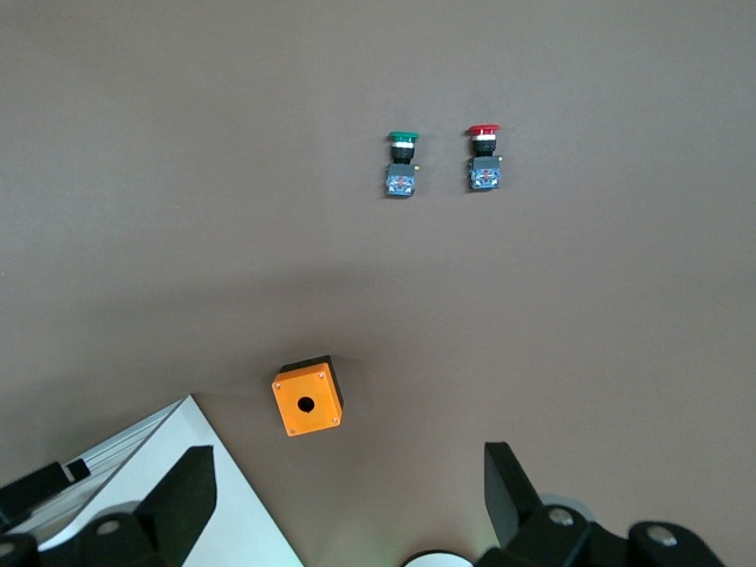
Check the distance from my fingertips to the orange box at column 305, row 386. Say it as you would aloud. Forty-four centimetres.
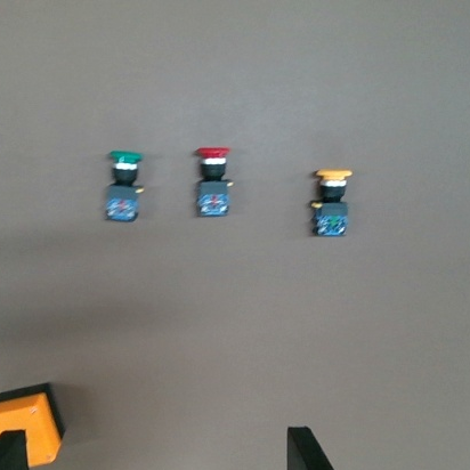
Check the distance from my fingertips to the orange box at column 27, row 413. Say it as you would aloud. Forty-two centimetres.
